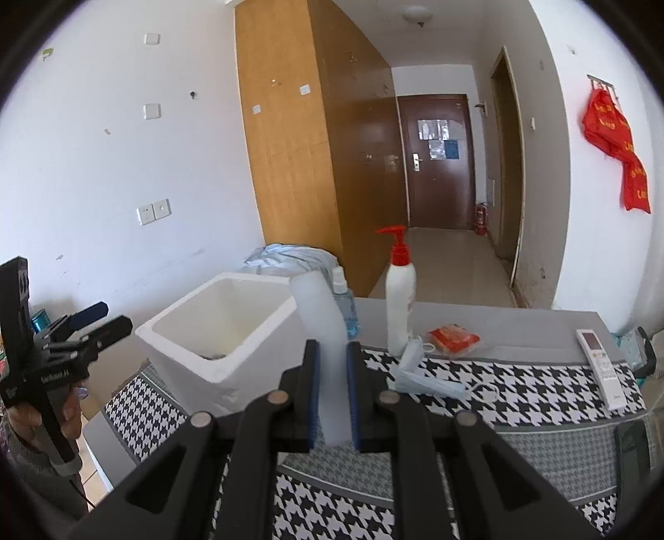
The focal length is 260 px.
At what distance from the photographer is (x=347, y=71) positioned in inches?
54.16

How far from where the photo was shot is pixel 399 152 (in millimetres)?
2994

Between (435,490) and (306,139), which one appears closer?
(435,490)

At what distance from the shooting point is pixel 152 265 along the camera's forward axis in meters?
0.991

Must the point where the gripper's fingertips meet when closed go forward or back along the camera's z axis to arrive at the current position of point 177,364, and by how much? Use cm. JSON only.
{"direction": "forward", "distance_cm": 5.7}

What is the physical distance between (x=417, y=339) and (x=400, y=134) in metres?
3.610

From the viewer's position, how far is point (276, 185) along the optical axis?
1.499m

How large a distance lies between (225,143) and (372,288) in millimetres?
1599

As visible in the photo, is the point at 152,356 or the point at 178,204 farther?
the point at 178,204

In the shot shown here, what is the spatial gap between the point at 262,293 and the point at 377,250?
1.983 metres

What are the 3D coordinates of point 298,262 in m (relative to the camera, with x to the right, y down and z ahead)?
(-0.191, -0.114, 1.421)

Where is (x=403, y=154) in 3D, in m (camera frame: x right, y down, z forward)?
(1.029, -1.857, 3.253)

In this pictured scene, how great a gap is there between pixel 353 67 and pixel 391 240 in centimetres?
179.1

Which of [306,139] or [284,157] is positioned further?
[284,157]

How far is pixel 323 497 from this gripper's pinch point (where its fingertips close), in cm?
20.0

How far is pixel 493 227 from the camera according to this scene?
2.617m

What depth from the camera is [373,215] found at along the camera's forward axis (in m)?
2.057

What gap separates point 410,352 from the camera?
0.338m

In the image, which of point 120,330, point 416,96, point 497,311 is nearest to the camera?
point 120,330

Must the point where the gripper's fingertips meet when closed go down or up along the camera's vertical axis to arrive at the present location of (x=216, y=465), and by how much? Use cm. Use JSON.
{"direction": "down", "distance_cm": 1.7}

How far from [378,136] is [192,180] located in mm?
1738

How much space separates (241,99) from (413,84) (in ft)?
9.047

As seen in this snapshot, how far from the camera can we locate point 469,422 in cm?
6.0

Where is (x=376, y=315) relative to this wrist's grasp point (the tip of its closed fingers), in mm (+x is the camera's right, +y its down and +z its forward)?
(85, 28, 367)

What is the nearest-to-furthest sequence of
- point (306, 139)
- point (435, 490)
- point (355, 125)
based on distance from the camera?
1. point (435, 490)
2. point (306, 139)
3. point (355, 125)

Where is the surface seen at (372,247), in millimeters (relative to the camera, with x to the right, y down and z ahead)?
(330, -288, 2074)

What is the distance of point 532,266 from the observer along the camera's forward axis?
1.337 m
